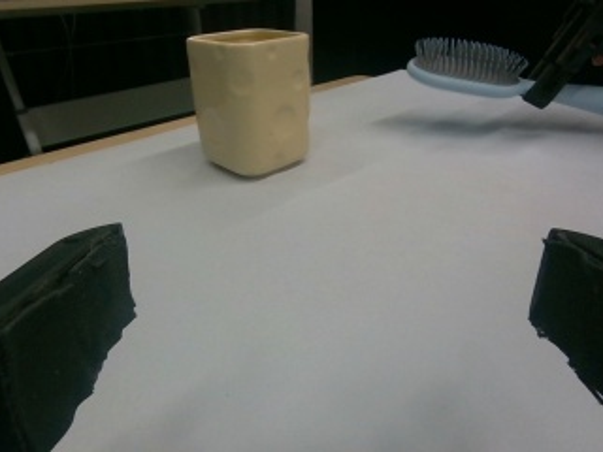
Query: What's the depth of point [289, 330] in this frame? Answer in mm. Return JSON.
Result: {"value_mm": 206}
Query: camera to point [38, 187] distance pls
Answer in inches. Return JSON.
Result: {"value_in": 14.1}
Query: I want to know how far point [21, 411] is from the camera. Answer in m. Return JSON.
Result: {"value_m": 0.057}
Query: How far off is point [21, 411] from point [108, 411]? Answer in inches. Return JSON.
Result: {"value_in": 5.0}
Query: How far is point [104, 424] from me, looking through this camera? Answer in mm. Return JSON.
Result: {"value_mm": 162}
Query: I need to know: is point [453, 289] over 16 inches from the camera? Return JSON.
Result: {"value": false}
